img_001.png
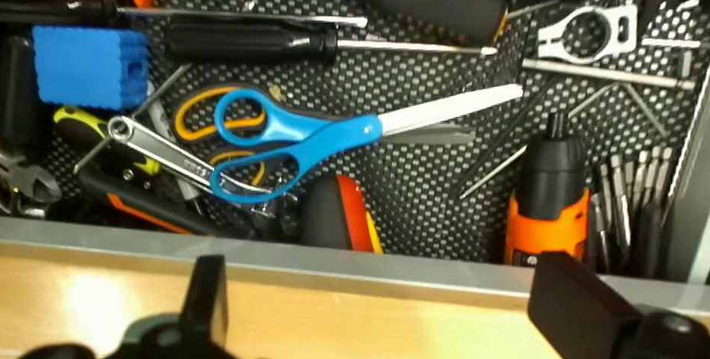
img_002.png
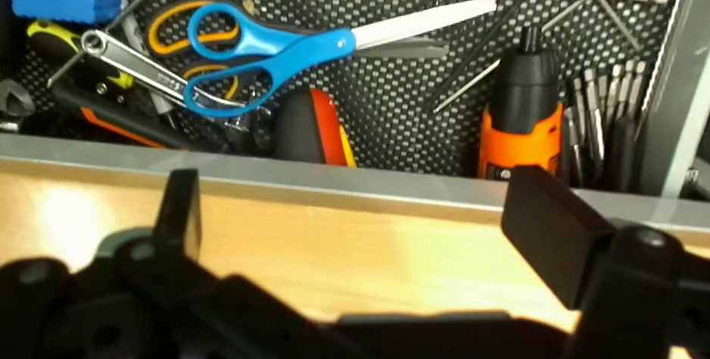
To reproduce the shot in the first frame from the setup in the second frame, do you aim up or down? up
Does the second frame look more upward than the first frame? no
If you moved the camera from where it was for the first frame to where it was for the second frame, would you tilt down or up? down
